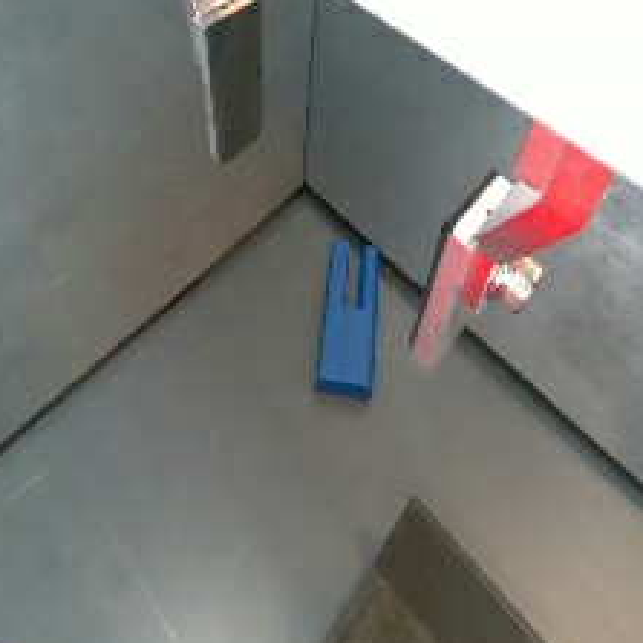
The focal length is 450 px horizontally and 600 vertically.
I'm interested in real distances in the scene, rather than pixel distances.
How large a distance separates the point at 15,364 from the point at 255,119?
0.241 metres

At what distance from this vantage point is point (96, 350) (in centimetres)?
31.4

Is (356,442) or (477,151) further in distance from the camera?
(477,151)

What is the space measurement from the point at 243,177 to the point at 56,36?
5.93 inches

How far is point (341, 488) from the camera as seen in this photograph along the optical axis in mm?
292

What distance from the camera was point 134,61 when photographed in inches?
12.56

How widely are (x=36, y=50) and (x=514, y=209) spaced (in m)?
0.318

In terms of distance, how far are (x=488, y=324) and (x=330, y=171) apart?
16.4 centimetres

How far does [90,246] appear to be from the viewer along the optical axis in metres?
0.308

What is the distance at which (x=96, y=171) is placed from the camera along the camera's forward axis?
0.308 meters

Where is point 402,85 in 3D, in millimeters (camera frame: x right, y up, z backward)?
(65, 144, -368)

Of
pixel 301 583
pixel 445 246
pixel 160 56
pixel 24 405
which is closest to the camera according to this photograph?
pixel 445 246

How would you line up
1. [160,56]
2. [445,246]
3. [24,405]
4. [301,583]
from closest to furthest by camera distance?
[445,246], [301,583], [24,405], [160,56]

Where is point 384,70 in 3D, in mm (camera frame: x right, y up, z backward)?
(52, 156, -375)

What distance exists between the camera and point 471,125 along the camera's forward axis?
0.343 metres

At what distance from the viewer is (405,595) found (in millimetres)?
257

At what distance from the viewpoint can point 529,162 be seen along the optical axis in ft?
0.321

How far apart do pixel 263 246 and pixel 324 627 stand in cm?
22.5

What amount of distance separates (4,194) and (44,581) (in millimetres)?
183

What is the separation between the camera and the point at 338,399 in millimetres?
321

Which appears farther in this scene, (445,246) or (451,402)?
(451,402)

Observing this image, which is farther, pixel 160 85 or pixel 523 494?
pixel 160 85

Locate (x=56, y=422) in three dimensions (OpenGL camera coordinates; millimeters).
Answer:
(-183, -52, -300)
